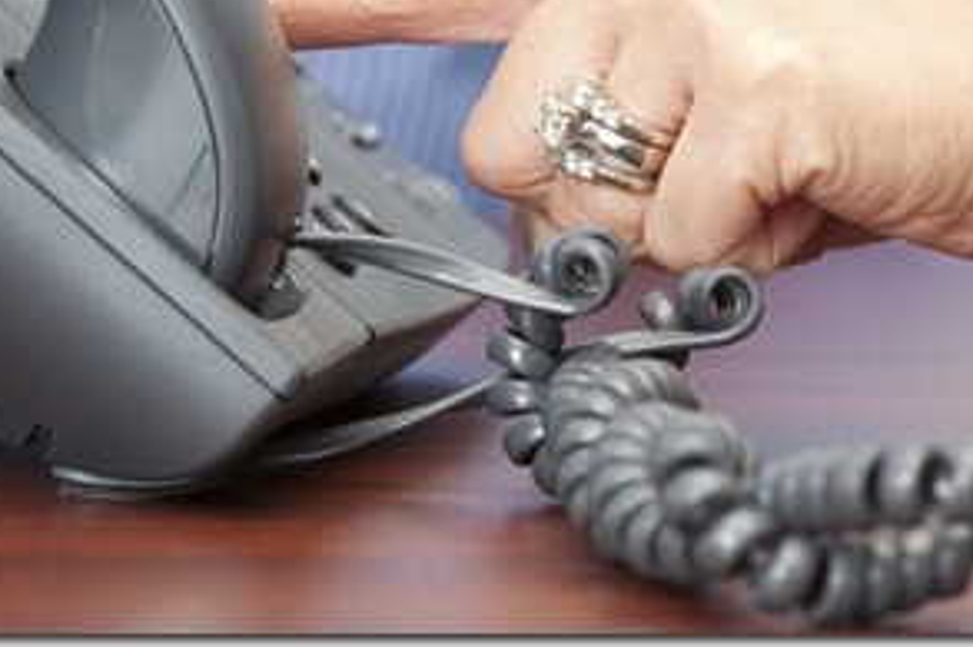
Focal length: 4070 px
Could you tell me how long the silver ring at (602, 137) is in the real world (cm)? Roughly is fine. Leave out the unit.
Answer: 3
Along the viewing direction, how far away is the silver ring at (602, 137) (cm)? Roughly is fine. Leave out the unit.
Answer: 87
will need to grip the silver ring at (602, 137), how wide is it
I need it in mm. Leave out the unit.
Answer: 18
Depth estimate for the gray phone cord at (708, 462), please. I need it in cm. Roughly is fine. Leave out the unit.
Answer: 67
